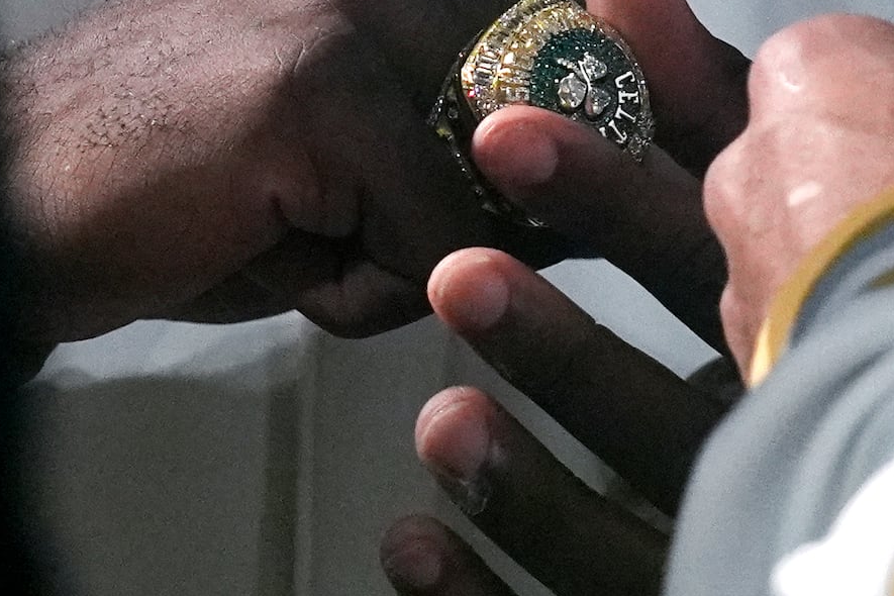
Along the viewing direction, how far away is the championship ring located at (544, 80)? 0.515 m
